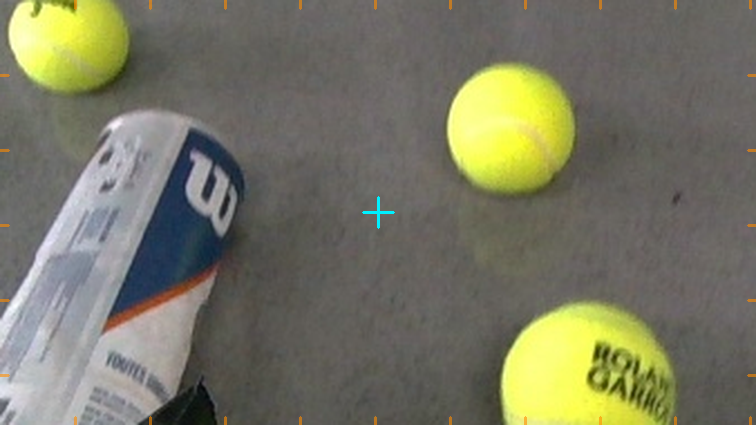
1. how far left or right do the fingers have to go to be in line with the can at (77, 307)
left by 17.5 cm
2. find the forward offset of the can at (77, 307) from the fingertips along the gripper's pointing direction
approximately 20.7 cm
